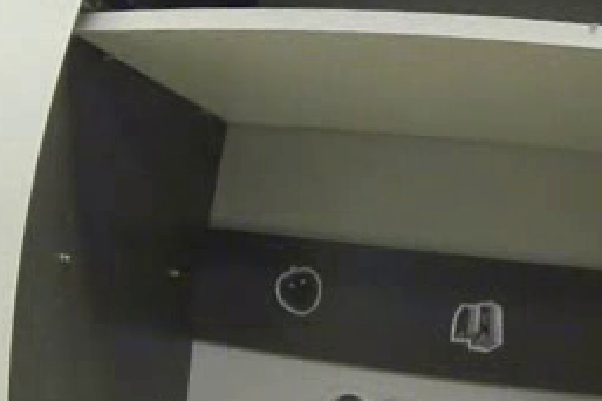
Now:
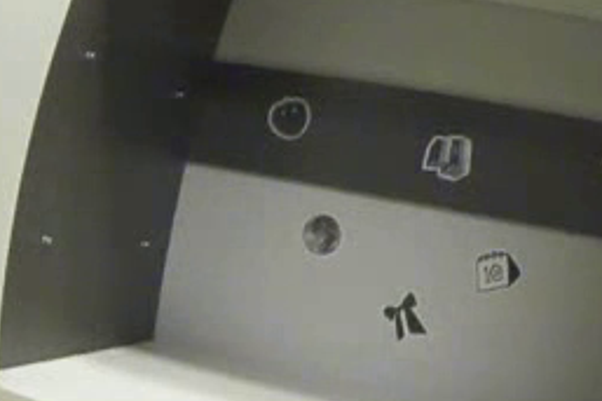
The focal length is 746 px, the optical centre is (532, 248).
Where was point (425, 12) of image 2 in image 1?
[435, 159]
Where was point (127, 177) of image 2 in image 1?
[128, 363]
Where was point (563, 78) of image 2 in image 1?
[597, 226]
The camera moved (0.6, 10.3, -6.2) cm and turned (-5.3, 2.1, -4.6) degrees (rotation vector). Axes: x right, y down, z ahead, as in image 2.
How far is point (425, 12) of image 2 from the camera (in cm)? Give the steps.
In image 1: (435, 159)
Lens distortion: too large to triangulate
Depth by eye ≈ 66.7 cm
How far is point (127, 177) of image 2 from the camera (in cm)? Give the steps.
In image 1: (128, 363)
Lens distortion: too large to triangulate
Depth by eye ≈ 57.3 cm
